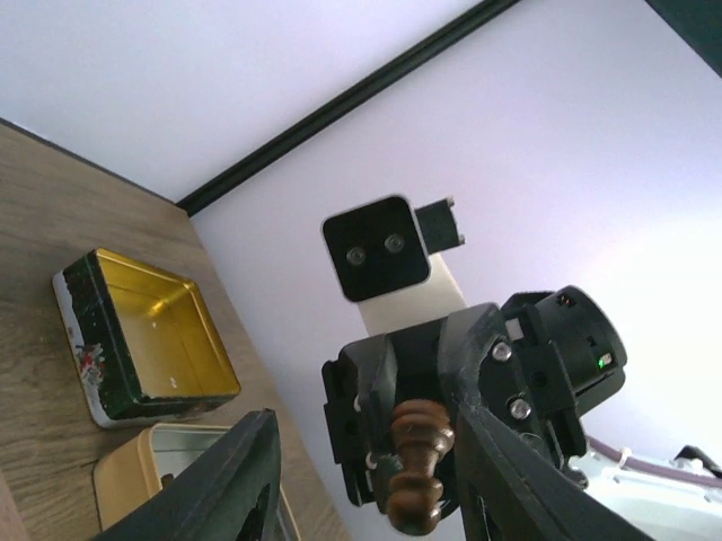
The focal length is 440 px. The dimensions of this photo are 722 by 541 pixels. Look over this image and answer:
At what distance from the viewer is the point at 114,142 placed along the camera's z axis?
66.6 centimetres

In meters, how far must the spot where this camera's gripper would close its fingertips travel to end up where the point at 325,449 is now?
0.742

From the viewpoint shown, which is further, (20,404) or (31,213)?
(31,213)

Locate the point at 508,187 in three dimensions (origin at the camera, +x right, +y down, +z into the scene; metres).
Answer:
(0.258, -0.157, 0.798)

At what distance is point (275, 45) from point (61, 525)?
0.639 metres

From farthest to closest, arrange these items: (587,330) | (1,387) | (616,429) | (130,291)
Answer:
(616,429)
(130,291)
(1,387)
(587,330)

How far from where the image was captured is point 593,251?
0.755 m

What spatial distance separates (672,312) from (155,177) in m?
0.915

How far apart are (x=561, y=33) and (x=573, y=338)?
0.798m

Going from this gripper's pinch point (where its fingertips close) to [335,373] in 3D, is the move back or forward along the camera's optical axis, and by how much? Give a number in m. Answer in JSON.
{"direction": "forward", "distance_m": 0.103}

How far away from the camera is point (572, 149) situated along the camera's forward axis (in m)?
0.788

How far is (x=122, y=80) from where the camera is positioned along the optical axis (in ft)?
1.903

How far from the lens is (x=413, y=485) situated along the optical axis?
0.317ft

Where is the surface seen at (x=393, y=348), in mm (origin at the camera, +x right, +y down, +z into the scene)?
(11, 29, 174)

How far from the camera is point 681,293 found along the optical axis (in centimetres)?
72.0

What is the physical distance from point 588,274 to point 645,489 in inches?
19.90

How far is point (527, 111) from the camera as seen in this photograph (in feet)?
2.664

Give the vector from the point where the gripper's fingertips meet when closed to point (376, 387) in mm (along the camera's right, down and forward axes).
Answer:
(2, -4, 23)

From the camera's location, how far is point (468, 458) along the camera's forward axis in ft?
0.270

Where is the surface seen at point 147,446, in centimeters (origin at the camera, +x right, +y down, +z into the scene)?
(-17.5, 13.8, 35.1)

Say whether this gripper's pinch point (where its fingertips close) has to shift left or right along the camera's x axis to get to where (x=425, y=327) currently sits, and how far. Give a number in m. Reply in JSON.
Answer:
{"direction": "right", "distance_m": 0.025}

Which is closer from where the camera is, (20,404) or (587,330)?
(587,330)

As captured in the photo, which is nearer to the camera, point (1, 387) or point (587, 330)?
point (587, 330)

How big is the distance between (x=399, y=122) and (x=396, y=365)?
2.486 feet

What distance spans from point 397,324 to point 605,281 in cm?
66.4

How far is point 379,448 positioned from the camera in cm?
11.2

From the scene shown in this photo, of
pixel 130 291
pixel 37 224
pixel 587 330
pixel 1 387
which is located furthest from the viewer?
pixel 130 291
